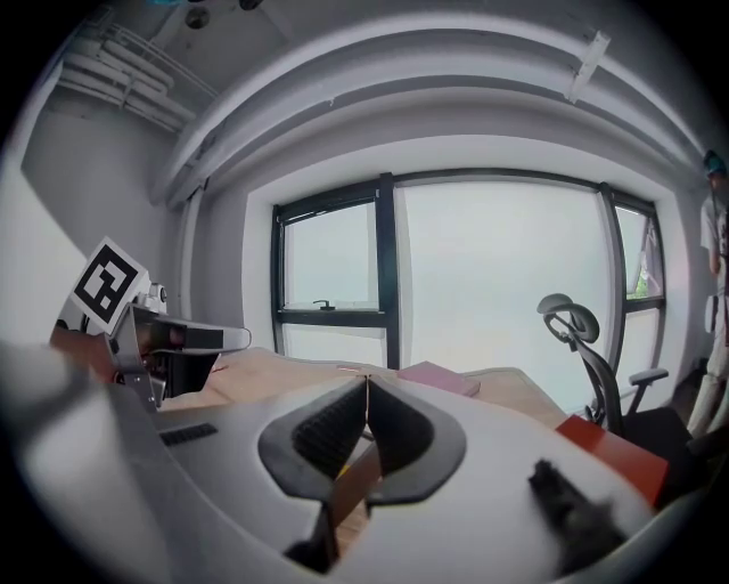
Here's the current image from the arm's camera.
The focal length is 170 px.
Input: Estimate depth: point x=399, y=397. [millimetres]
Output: 79 millimetres
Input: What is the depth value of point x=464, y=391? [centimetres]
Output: 41.0 centimetres
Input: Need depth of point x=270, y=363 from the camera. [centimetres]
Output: 72.7 centimetres
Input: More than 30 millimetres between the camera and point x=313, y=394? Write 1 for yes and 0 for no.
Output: 1
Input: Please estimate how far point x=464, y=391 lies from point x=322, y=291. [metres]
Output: 1.038 metres
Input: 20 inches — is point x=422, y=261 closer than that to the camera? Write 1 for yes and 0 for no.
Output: 0
